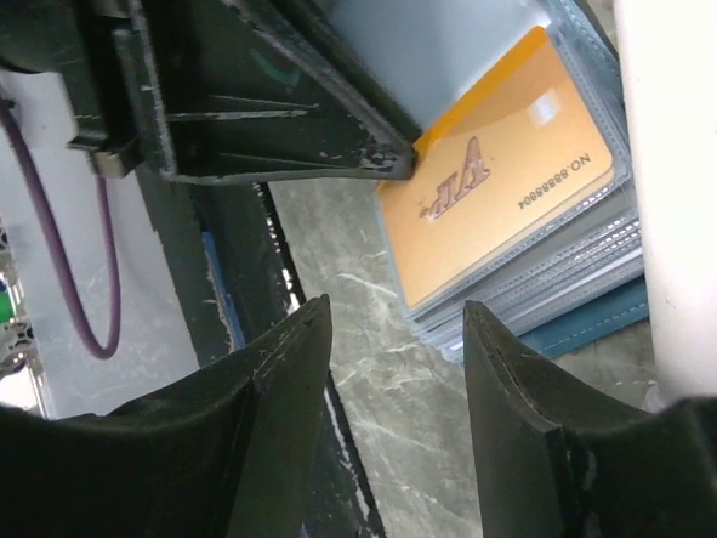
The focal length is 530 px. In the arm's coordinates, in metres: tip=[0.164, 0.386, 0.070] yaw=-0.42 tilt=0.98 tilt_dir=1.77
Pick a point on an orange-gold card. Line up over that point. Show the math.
Orange-gold card: pixel (513, 152)
Spot straight below the gripper: (458, 292)
Error right in the image ≈ 0.016 m
Error up in the image ≈ 0.045 m
Image right, in the arm's axes = (cos(yaw), sin(yaw)) = (cos(-0.42), sin(-0.42)) = (0.913, -0.408)
Image up, in the arm's axes = (-sin(yaw), cos(yaw)) = (0.408, 0.913)
Move = error right · image right + error up · image up = 0.016 · (0.913, -0.408) + 0.045 · (0.408, 0.913) = (0.033, 0.035) m
New position = tip + move = (0.164, 0.386) + (0.033, 0.035) = (0.197, 0.421) m
Length of the move = √(0.033² + 0.035²) = 0.048 m
Lined up before moving (within 0.02 m)? 0.048 ≥ 0.02, so no
